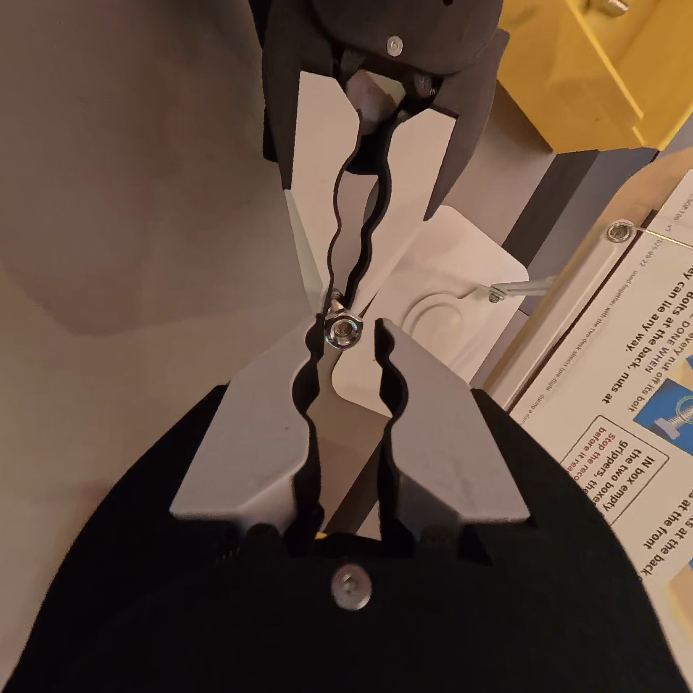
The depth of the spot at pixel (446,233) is thirty-five centimetres.
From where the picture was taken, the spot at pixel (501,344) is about forty-two centimetres away.
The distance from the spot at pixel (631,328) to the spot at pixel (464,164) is fourteen centimetres.
